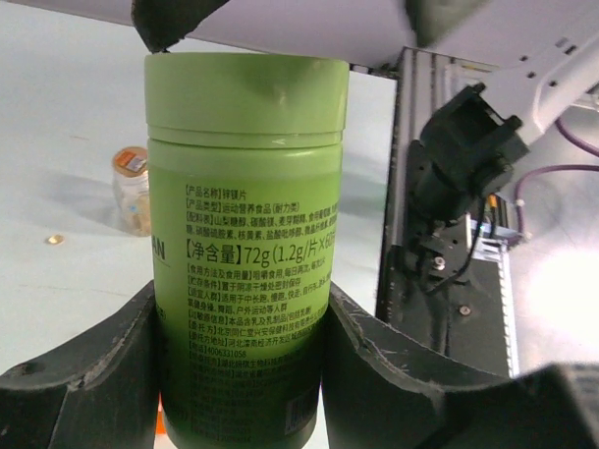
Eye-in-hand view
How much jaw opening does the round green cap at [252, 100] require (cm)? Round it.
2
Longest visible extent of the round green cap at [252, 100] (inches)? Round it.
2
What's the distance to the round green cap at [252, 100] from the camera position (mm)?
84
